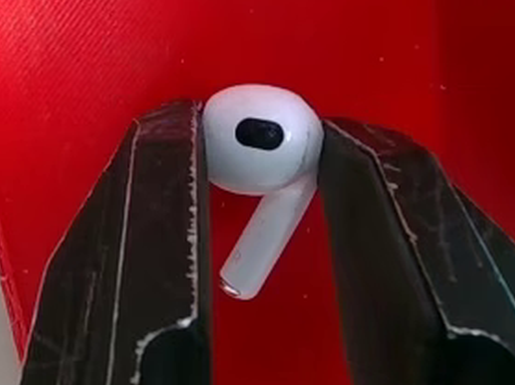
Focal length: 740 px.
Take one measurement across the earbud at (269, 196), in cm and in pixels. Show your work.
Real size ≈ 2.5 cm
Opposite edges: (258, 85), (276, 260)
Apparent size = √((276 - 258)² + (260 - 85)²) = 176 px
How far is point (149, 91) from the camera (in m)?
0.10
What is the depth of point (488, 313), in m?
0.06
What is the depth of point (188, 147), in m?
0.08
